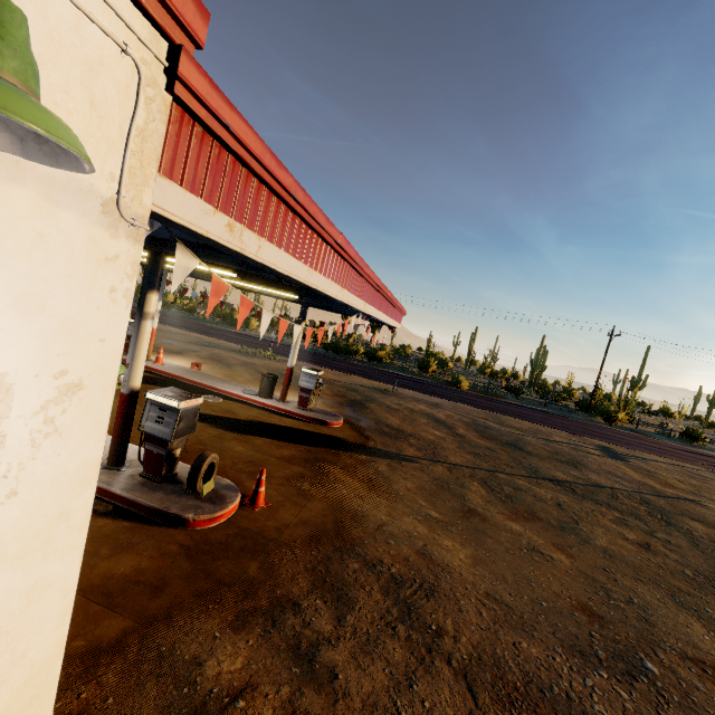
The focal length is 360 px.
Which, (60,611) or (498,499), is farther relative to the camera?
(498,499)

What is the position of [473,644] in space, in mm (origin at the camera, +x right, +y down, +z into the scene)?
(1510, 3742, 4668)

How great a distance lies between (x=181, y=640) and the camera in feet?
12.5

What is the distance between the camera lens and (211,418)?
10578 millimetres

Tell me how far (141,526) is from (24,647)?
388 centimetres

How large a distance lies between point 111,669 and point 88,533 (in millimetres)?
2145

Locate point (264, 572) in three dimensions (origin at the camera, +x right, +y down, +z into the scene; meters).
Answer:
(-1.32, 3.03, 5.04)

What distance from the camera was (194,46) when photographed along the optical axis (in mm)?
1867

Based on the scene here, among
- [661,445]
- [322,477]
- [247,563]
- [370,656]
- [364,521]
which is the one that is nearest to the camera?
[370,656]

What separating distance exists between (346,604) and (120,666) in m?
2.57

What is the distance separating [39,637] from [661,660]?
24.5ft

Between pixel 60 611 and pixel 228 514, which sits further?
pixel 228 514

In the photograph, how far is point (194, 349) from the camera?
20484 mm

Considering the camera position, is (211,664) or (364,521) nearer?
(211,664)

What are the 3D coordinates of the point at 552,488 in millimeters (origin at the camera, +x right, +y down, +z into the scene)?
(6237, 4200, 11438)

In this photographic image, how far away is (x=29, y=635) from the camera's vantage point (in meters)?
1.90

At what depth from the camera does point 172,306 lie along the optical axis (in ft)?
137

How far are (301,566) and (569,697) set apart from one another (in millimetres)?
3648

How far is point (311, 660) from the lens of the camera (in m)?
3.91

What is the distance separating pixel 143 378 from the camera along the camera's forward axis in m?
12.9

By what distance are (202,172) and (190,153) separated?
0.46 feet

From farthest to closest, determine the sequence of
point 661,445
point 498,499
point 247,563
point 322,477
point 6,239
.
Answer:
1. point 661,445
2. point 498,499
3. point 322,477
4. point 247,563
5. point 6,239

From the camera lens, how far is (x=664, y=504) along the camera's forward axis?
12.0m
